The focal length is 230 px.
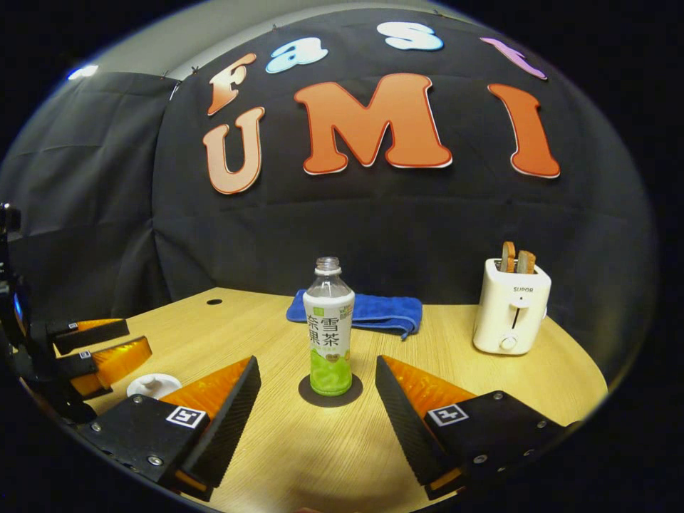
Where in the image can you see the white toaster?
(510, 308)

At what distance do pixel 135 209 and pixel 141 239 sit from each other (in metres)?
0.140

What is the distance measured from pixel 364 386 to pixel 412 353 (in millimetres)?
125

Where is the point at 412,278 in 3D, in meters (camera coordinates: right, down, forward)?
(0.177, 0.062, 0.543)

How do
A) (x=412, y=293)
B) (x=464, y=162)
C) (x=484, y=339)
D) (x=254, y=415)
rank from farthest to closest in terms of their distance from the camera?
(x=412, y=293), (x=464, y=162), (x=484, y=339), (x=254, y=415)

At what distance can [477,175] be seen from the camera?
16.63 inches

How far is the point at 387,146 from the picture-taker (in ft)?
1.521

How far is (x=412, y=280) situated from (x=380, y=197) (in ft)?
0.789

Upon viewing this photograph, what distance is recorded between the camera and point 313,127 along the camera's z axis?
50.1 centimetres

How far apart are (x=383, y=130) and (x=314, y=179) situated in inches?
8.82

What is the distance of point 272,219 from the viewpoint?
1.985 ft

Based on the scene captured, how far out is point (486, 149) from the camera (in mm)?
392

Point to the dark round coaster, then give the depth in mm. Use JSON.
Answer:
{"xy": [331, 402], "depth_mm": 236}

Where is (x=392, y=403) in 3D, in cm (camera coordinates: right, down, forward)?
(3.1, 9.1, 9.9)

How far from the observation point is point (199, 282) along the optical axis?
0.692 m

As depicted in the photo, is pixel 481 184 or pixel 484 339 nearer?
pixel 484 339

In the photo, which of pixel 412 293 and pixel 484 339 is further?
pixel 412 293

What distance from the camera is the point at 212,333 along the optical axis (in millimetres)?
399

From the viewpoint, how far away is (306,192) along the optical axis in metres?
0.557
